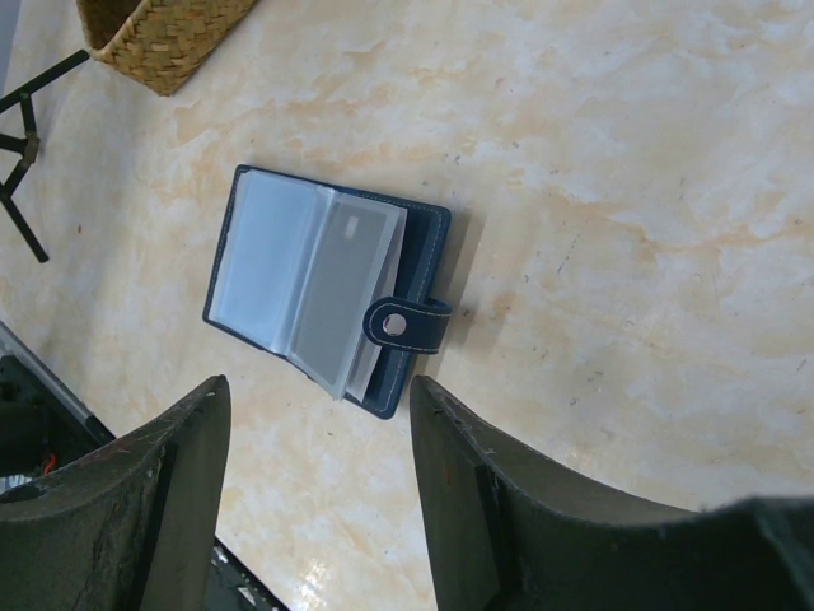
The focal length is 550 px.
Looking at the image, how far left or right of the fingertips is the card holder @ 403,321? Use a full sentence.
Seen from the wrist camera, the card holder @ 403,321 is offset from the fingertips by 3.4 cm to the right.
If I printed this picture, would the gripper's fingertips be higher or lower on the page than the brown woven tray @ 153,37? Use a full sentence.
The gripper's fingertips are lower in the picture.
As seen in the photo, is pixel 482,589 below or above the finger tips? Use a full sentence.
Pixel 482,589 appears below the finger tips in the photo.
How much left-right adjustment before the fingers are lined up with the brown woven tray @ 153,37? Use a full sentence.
The left/right displacement of the brown woven tray relative to the tool tip is 11.0 cm to the left.
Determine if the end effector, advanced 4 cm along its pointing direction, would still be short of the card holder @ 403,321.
Yes.
